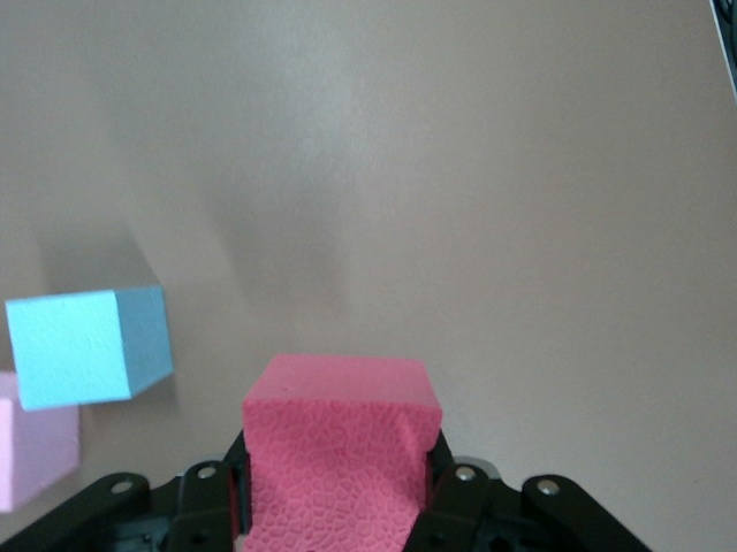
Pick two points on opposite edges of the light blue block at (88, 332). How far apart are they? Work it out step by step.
Actual size ≈ 6.1 cm
Edge pixels: (84, 292), (96, 402)
Apparent size = √((96 − 84)² + (402 − 292)²) = 111 px
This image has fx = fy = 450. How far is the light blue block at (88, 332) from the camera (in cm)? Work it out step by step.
Depth = focal length × actual size ÷ apparent size = 450 × 6.1 ÷ 111 = 24.7 cm
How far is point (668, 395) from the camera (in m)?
0.321
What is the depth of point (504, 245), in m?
0.309
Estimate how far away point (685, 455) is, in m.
0.325
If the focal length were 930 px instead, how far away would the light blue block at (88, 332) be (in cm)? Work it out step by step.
Depth = focal length × actual size ÷ apparent size = 930 × 6.1 ÷ 111 = 51.1 cm
